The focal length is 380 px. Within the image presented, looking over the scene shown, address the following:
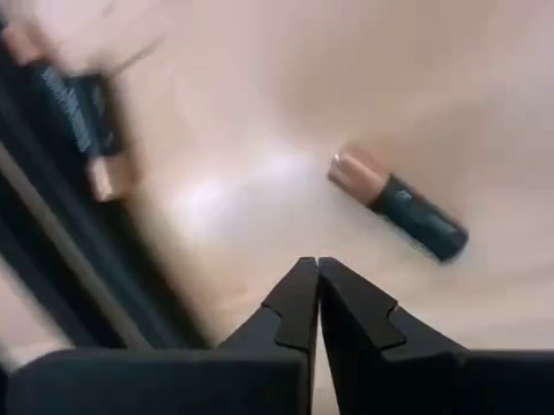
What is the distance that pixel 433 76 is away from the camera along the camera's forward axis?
0.109 m

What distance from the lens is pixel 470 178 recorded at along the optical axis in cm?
11.7

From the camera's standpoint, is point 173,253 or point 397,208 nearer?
point 397,208

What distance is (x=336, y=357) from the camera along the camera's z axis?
0.275 ft

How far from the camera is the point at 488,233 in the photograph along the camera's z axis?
122 mm

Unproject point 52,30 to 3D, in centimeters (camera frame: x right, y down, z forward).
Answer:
(-8.6, -6.8, 14.5)

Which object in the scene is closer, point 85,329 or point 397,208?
point 397,208

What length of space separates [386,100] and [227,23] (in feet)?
0.186

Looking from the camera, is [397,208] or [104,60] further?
[104,60]

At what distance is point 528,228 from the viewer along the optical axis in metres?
0.118

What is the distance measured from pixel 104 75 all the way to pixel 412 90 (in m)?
0.114

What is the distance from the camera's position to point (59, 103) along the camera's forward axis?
0.490 ft

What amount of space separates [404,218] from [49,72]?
0.475 feet

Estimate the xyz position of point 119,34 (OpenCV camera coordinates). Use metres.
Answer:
(-0.057, -0.063, 0.136)

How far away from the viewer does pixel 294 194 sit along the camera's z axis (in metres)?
0.140

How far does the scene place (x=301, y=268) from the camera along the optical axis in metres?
0.096

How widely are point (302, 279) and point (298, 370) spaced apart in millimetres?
54

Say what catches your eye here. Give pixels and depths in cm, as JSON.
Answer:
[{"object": "copper-and-black battery", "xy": [398, 205], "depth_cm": 12.1}]
